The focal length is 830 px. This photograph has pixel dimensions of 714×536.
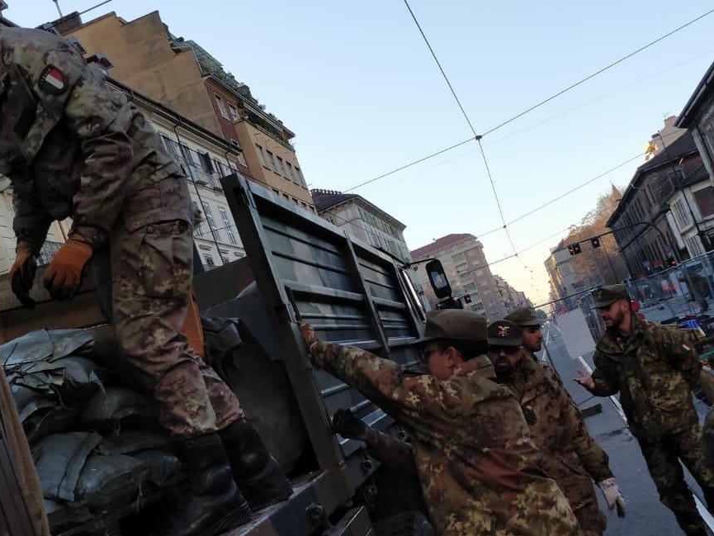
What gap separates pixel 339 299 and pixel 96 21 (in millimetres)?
33628

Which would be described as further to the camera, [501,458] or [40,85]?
[501,458]

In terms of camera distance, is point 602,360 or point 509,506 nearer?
point 509,506

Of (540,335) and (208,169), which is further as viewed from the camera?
(208,169)

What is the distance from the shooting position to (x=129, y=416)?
9.10 feet

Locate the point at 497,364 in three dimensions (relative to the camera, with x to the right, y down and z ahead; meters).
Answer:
(0.83, 0.58, 5.03)

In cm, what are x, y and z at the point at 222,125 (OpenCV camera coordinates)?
(-598, -629, 3647)

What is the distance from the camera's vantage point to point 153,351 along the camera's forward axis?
98.0 inches

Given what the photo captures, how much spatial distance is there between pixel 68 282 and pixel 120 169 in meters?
0.37

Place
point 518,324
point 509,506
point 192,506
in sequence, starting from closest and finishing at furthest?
point 192,506, point 509,506, point 518,324

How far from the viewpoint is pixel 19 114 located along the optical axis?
2.53 metres

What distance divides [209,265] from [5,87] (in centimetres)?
2428

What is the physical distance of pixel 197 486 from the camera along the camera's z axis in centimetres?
239

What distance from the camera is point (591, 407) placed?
1112 centimetres

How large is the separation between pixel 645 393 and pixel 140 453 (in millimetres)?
4232

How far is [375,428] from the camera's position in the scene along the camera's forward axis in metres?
3.82

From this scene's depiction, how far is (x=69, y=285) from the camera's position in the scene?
7.89 ft

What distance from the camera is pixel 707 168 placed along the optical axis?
46.5 metres

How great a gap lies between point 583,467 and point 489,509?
6.64ft

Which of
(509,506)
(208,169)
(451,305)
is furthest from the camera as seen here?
(208,169)

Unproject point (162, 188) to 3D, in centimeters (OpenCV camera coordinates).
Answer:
(-64, -26, 268)

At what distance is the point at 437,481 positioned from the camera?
3.46m

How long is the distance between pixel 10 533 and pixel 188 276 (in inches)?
51.5
